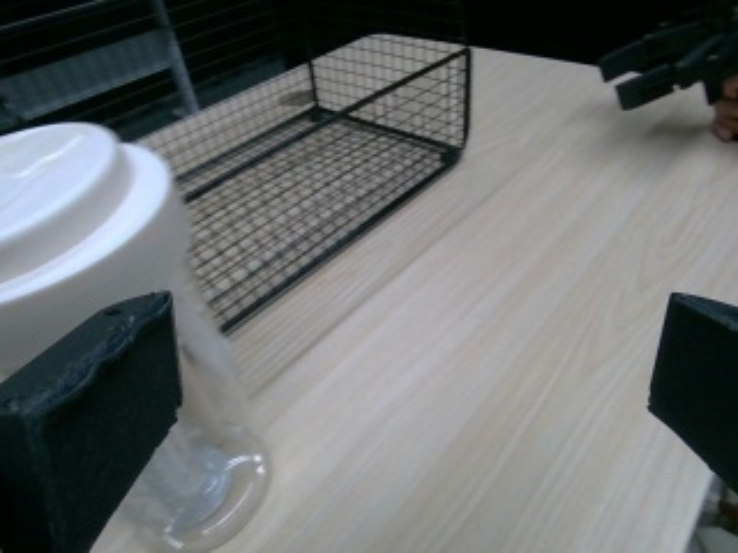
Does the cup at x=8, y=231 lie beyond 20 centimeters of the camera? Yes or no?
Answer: no
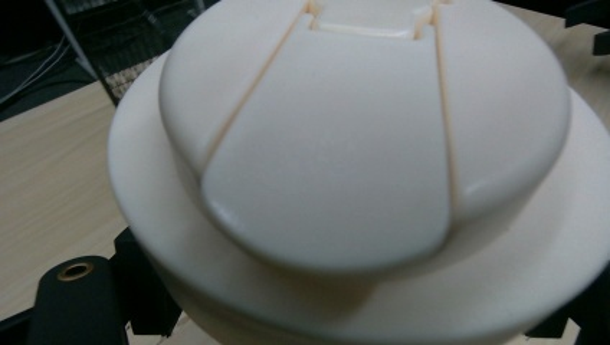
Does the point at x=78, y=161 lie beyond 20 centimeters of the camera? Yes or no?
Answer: yes
